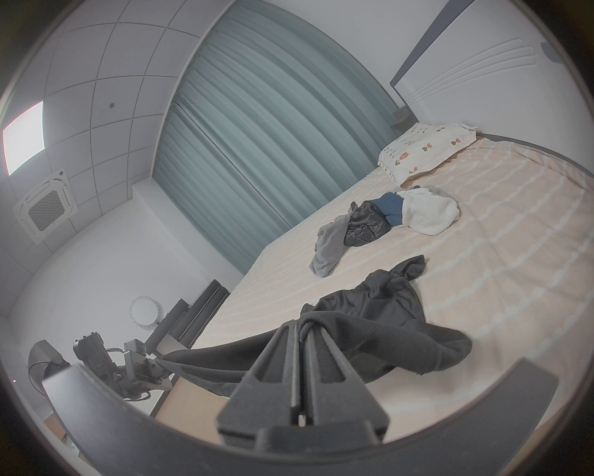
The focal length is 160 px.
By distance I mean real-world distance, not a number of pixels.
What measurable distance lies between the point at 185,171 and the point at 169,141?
23.00 inches

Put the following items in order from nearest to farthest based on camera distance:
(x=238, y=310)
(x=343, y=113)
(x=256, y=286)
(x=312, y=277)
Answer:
(x=312, y=277) < (x=238, y=310) < (x=256, y=286) < (x=343, y=113)

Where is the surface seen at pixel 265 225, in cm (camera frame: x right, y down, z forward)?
(-41.9, -18.0, 217.4)

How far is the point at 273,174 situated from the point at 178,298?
8.318 ft

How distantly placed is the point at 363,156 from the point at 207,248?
2.84 m

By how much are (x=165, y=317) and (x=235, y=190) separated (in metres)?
2.11

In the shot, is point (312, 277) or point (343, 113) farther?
point (343, 113)

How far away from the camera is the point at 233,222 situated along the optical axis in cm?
233.8

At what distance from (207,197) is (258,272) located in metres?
1.67

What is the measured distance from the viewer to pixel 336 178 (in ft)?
5.10

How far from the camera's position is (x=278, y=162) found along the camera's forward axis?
1637 millimetres

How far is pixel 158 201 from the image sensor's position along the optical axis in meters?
2.36

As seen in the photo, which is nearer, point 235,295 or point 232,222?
point 235,295

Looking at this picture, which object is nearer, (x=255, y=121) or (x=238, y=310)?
(x=238, y=310)

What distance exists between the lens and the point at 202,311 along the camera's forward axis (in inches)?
87.03

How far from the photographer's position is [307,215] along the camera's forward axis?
189.6 centimetres

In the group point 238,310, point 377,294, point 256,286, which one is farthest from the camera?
point 256,286

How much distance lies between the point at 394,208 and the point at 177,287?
3177 mm

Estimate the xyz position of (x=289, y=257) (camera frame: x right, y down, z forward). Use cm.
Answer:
(-4.4, 12.3, 101.5)

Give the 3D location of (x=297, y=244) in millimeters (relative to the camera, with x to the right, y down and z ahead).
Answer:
(8, 40, 1116)

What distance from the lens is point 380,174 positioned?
0.94 meters

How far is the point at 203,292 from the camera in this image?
2401 mm

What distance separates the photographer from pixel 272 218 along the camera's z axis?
207.5cm
